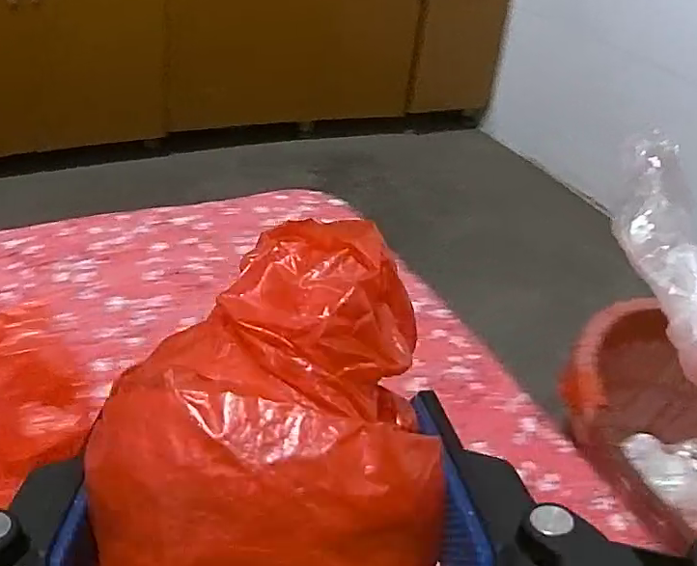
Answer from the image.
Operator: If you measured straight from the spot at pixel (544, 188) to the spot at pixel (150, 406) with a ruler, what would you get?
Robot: 6.1 feet
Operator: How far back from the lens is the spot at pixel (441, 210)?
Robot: 5.2 feet
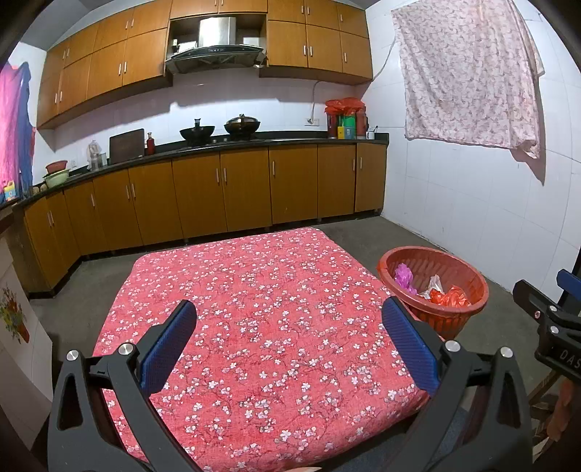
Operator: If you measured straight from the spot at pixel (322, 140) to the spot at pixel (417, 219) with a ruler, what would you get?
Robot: 3.5 feet
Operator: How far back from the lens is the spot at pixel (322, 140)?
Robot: 5.7 feet
